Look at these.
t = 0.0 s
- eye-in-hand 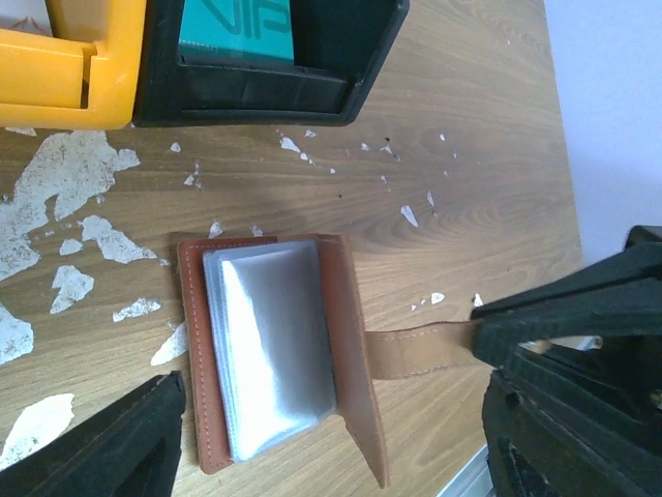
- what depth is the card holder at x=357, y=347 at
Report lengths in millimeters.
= 176
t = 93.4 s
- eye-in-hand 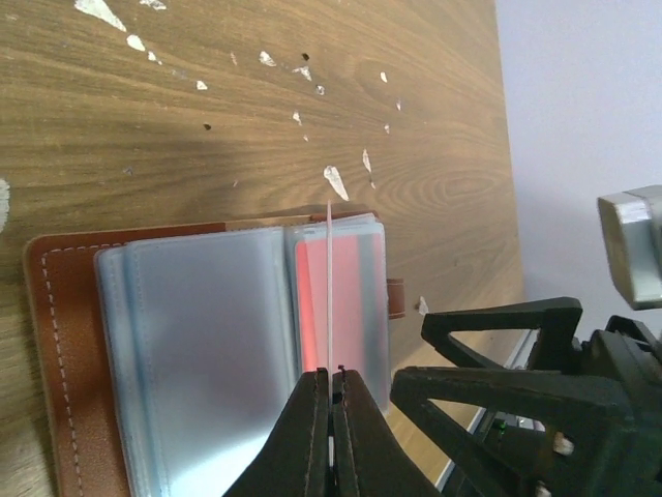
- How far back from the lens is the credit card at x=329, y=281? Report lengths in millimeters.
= 158
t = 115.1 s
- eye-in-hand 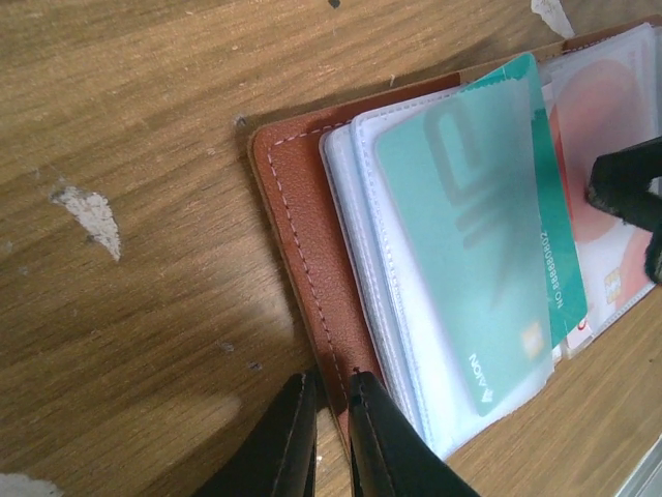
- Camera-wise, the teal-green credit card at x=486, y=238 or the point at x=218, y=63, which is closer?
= point at x=218, y=63
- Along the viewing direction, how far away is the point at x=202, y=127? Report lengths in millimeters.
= 78
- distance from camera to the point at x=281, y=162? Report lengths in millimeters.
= 81
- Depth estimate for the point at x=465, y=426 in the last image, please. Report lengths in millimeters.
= 111
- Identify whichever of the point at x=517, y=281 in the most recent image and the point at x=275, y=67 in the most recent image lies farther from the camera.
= point at x=517, y=281 in the most recent image
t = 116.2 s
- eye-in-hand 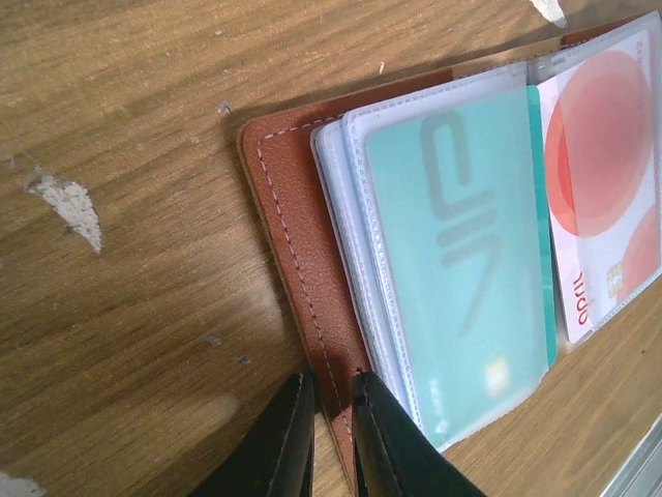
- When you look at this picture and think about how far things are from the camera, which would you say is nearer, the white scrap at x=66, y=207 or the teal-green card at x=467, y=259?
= white scrap
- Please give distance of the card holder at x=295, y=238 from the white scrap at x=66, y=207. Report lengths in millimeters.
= 41
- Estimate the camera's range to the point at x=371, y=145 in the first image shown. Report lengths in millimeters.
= 284
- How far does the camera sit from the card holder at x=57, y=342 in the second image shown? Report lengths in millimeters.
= 95
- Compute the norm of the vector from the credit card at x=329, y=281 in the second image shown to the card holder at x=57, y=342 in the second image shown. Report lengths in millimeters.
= 91
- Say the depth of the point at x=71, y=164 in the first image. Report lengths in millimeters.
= 158
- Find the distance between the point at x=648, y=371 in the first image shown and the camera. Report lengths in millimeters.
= 142
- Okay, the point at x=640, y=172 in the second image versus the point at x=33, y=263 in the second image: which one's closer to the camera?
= point at x=33, y=263 in the second image
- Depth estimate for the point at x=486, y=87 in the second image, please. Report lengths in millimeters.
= 445
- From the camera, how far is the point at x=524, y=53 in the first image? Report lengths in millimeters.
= 505
